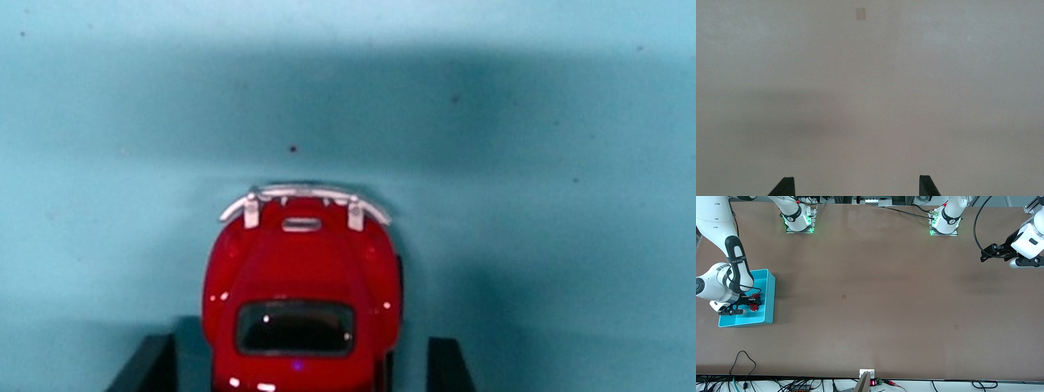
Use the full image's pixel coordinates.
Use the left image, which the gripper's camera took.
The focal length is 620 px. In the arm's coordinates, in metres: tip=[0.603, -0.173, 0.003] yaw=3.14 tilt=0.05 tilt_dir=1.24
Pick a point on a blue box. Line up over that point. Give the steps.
Blue box: at (552, 75)
Spot straight below the gripper: (305, 368)
Offset right in the picture ≈ 0.062 m
Offset up in the picture ≈ 0.077 m
Picture right, in the arm's axes = (cos(yaw), sin(yaw)) = (cos(3.14), sin(3.14)) = (-1.000, 0.002)
Picture up, in the arm's axes = (-sin(yaw), cos(yaw)) = (-0.002, -1.000)
Move = offset right · picture right + offset up · picture up = 0.062 · (-1.000, 0.002) + 0.077 · (-0.002, -1.000) = (-0.062, -0.077) m
New position = tip + move = (0.603, -0.173) + (-0.062, -0.077) = (0.541, -0.250) m
Distance to move = √((-0.062)² + (-0.077)²) = 0.099 m
Lined up before the move (within 0.02 m)? 0.099 ≥ 0.02, so no
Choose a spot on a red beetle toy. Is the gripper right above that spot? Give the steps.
Red beetle toy: at (301, 373)
Spot straight below the gripper: (305, 368)
Offset right in the picture ≈ 0.002 m
Offset up in the picture ≈ 0.020 m
Picture right, in the arm's axes = (cos(yaw), sin(yaw)) = (cos(3.14), sin(3.14)) = (-1.000, 0.002)
Picture up, in the arm's axes = (-sin(yaw), cos(yaw)) = (-0.002, -1.000)
Move = offset right · picture right + offset up · picture up = 0.002 · (-1.000, 0.002) + 0.020 · (-0.002, -1.000) = (-0.002, -0.020) m
New position = tip + move = (0.603, -0.173) + (-0.002, -0.020) = (0.601, -0.193) m
Distance to move = √((-0.002)² + (-0.020)²) = 0.02010 m
Lined up (within 0.02 m)? 0.02010 ≥ 0.02, so no
